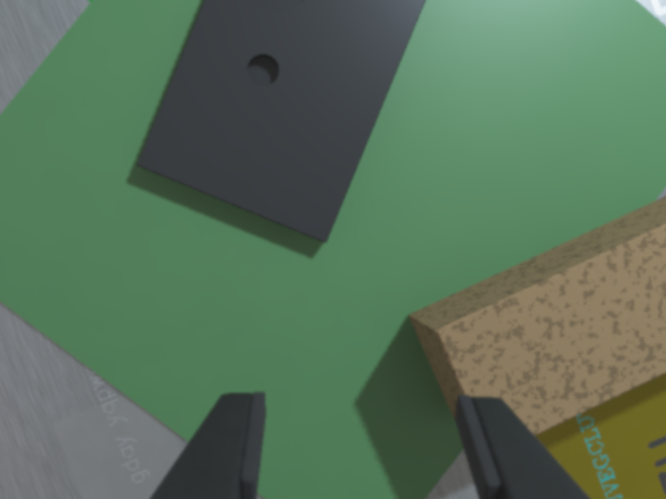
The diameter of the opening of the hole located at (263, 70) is 0.014 meters.
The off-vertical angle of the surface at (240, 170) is 90°.
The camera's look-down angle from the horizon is 83°.
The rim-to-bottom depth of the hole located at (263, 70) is 0.006 meters.
